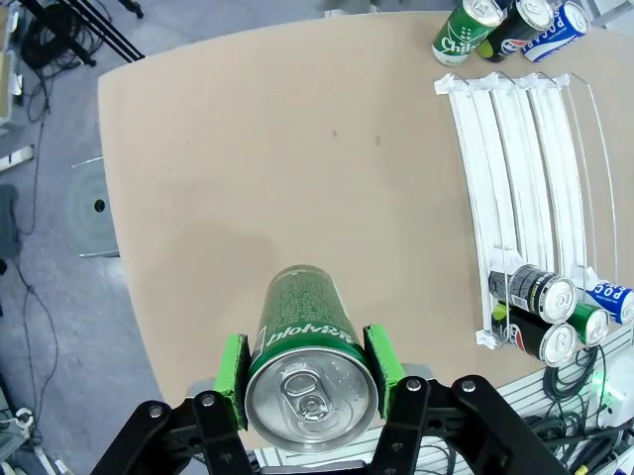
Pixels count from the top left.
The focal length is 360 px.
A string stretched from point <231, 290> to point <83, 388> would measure 58.3 inches.
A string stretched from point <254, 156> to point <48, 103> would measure 58.5 inches.
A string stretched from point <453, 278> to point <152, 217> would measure 16.4 inches.
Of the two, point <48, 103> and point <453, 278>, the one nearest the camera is point <453, 278>.
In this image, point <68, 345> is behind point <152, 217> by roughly 35.1 inches.
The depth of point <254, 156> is 17.3 inches.
